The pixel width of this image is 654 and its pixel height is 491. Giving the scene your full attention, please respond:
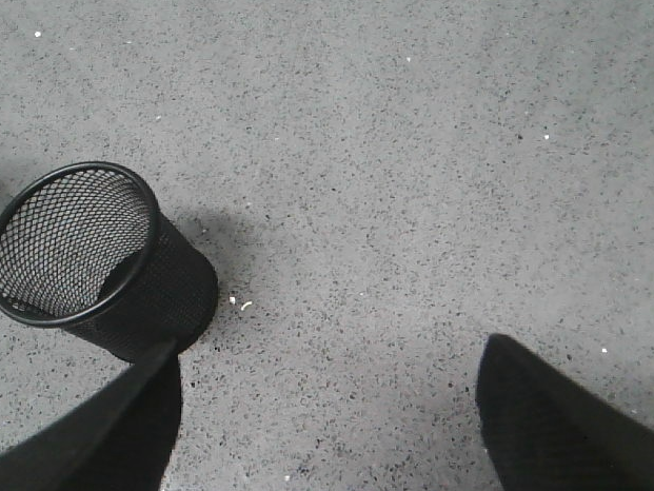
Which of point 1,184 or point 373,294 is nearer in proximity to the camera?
point 373,294

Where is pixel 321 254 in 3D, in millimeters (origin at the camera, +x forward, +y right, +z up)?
(339, -3, -6)

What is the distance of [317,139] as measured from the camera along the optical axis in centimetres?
38.1

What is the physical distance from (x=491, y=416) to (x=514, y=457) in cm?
1.1

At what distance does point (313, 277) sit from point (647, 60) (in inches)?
11.28

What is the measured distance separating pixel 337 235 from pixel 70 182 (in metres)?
0.160

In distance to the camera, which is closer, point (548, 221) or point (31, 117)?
point (548, 221)

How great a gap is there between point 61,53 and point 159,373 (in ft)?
1.511

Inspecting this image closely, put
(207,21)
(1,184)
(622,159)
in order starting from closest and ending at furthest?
1. (622,159)
2. (1,184)
3. (207,21)

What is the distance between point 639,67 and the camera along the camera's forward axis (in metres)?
0.367

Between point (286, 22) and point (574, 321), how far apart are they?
32.6 cm

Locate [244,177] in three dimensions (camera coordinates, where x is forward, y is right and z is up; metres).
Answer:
(0.374, -0.060, 0.049)

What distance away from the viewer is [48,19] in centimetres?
48.7

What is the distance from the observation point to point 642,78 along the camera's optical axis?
36.3 centimetres

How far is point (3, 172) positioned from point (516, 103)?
39.3 centimetres

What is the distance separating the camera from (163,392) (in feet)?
0.331

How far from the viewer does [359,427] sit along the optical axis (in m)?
0.288

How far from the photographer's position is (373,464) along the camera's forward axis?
27.9 cm

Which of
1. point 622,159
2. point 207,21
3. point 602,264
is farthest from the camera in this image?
point 207,21

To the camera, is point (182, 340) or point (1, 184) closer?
point (182, 340)

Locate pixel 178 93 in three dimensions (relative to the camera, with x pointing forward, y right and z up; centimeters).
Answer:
(42.2, -12.1, 12.4)

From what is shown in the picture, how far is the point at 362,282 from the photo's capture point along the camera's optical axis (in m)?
0.325

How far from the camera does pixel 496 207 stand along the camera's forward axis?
1.101ft
